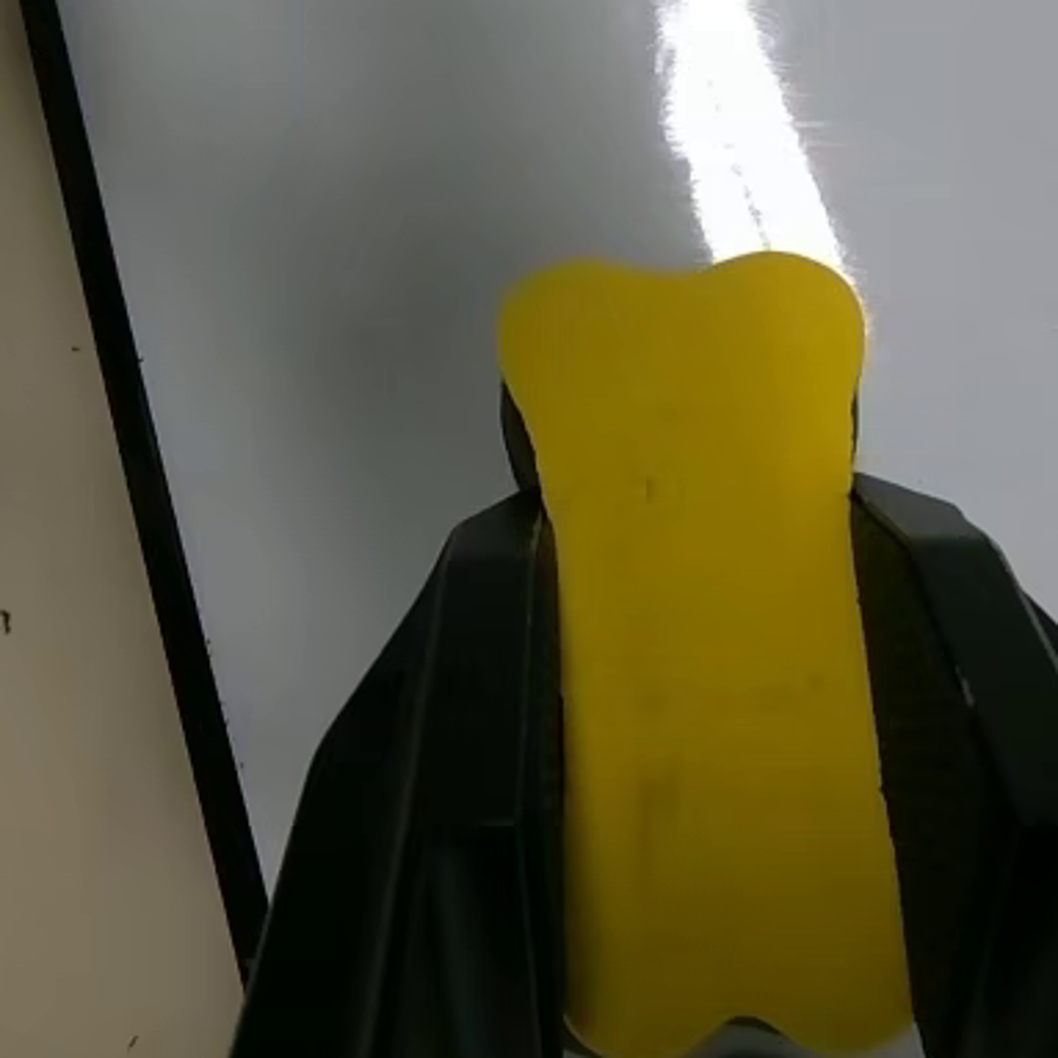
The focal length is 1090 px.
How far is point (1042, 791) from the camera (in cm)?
6.2
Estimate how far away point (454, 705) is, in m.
0.067
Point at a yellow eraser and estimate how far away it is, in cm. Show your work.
Location: (700, 595)
Edges: (677, 272), (729, 1016)
Size in pixels = √((729 - 677)² + (1016 - 272)²) = 746 px
True size ≈ 5.8 cm
Depth = focal length × true size / size in pixels = 1090 × 5.8 / 746 = 8.5 cm
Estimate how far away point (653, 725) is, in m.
0.079
